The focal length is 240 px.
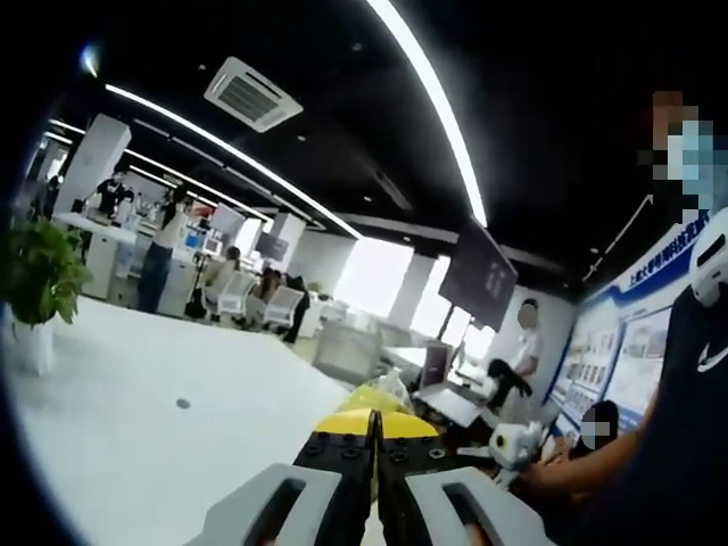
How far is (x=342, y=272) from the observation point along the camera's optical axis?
5936mm

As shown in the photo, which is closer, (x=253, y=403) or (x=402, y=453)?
(x=402, y=453)

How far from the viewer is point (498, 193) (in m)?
2.361

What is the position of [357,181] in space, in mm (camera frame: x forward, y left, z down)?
(3481, 302, -1824)

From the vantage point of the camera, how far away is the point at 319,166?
129.91 inches

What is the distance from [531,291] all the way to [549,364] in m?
1.388

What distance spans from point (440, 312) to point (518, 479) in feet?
15.408

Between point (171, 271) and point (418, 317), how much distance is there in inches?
176.23

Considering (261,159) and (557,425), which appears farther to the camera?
(261,159)

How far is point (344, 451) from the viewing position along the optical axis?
0.071 meters

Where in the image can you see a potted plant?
(40, 269)

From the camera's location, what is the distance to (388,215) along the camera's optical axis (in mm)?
4499

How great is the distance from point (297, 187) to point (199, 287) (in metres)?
2.649

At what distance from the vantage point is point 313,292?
437.2cm

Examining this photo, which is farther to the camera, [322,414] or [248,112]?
[248,112]

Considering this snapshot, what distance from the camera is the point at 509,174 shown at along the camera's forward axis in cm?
197.3

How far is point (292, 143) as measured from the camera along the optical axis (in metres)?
2.744

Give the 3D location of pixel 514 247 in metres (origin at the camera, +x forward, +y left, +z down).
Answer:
(3.195, -2.102, -0.761)
